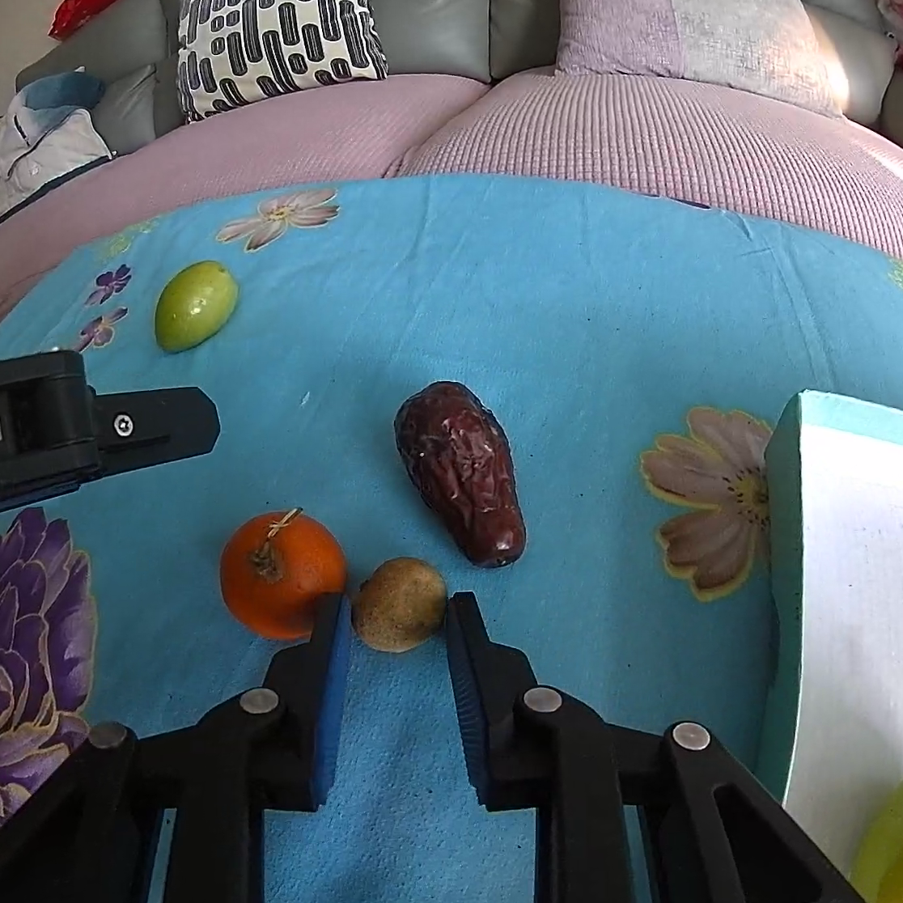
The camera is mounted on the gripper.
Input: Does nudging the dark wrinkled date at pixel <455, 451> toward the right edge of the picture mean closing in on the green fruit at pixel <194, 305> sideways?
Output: no
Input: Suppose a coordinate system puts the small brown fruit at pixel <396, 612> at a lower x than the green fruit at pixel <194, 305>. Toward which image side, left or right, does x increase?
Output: left
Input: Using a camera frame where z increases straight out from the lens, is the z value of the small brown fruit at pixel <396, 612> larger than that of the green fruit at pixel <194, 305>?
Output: no
